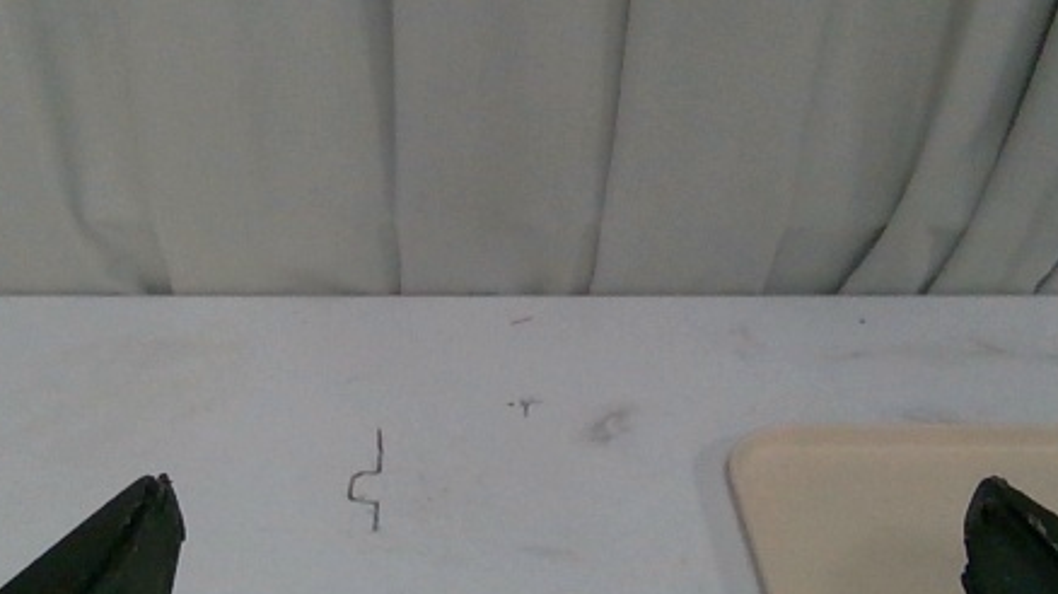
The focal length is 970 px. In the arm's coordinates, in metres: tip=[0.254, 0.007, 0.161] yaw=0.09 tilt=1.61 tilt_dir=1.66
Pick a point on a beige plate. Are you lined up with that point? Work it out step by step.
Beige plate: pixel (849, 510)
Spot straight below the gripper: below the image
Gap right in the image ≈ 0.178 m
Gap up in the image ≈ 0.271 m
Image right, in the arm's axes = (cos(yaw), sin(yaw)) = (cos(0.09), sin(0.09)) = (0.996, 0.090)
Image up, in the arm's axes = (-sin(yaw), cos(yaw)) = (-0.090, 0.996)
Move = gap right · image right + gap up · image up = 0.178 · (0.996, 0.090) + 0.271 · (-0.090, 0.996) = (0.153, 0.286) m
Target = tip + move = (0.254, 0.007) + (0.153, 0.286) = (0.407, 0.293) m
Length of the move = √(0.153² + 0.286²) = 0.324 m
Lined up (within 0.02 m)? 0.324 ≥ 0.02, so no
